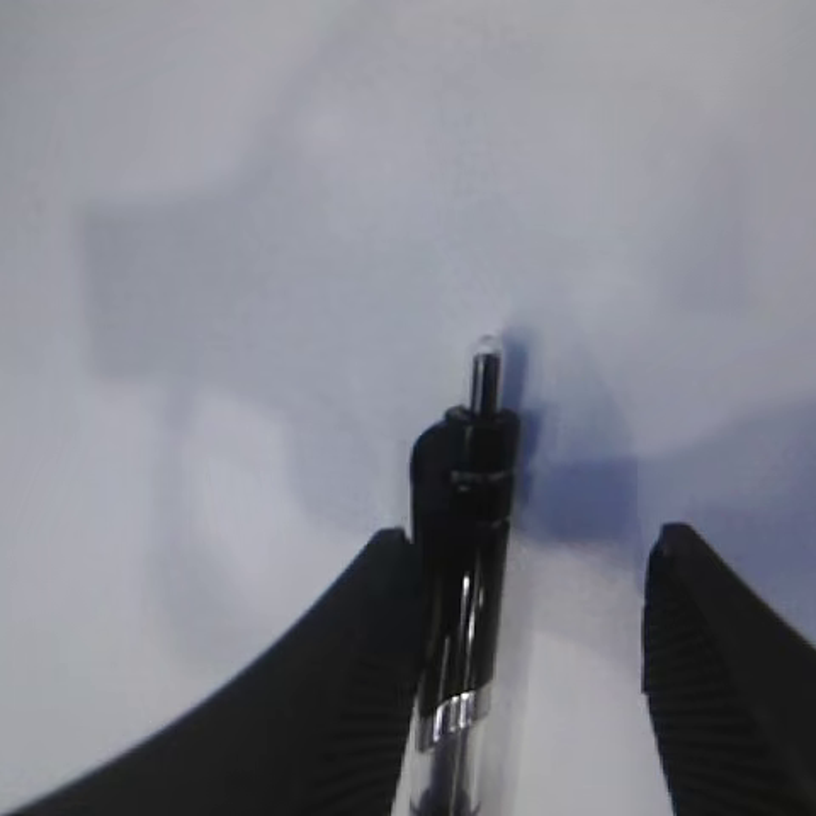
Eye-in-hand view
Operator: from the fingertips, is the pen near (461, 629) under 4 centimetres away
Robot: Yes
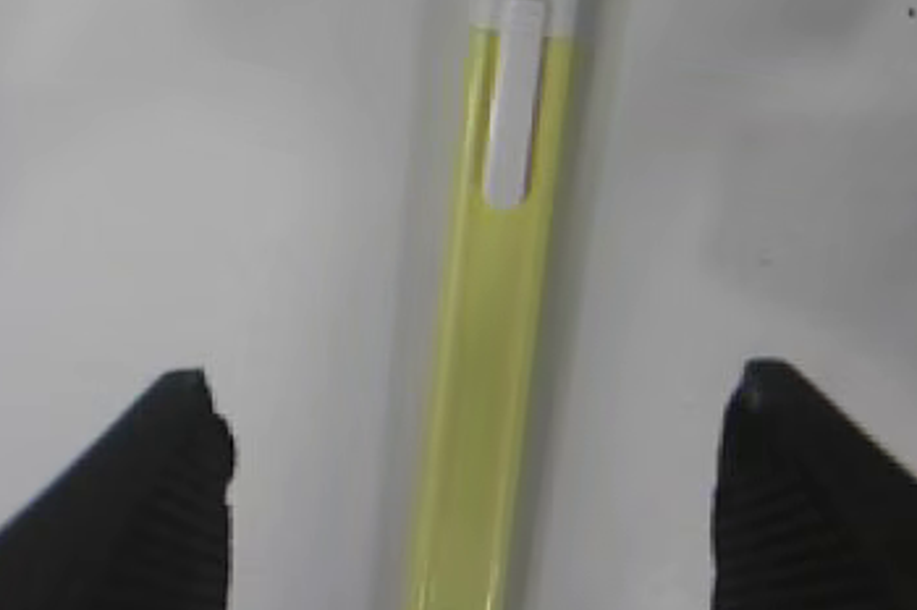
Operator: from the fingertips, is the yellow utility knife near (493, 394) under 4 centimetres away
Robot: No
